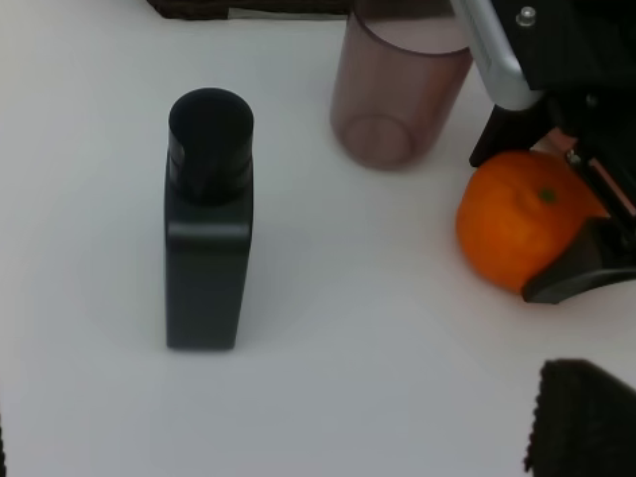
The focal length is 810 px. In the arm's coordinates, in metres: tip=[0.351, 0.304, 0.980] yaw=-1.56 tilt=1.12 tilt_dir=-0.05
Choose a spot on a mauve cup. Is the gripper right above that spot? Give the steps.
Mauve cup: pixel (398, 81)
Where the gripper would land: below the image
Gap right in the image ≈ 0.093 m
Gap up in the image ≈ 0.242 m
Image right, in the arm's axes = (cos(yaw), sin(yaw)) = (cos(-1.56), sin(-1.56)) = (0.011, -1.000)
Image up, in the arm's axes = (-sin(yaw), cos(yaw)) = (1.000, 0.011)
Move = gap right * image right + gap up * image up = 0.093 * (0.011, -1.000) + 0.242 * (1.000, 0.011) = (0.243, -0.090) m
Goal = tip + move = (0.351, 0.304) + (0.243, -0.090) = (0.594, 0.214) m
Distance to move = sqrt(0.243^2 + (-0.090)^2) = 0.259 m
Lined up (within 0.02 m)? 0.259 >= 0.02, so no
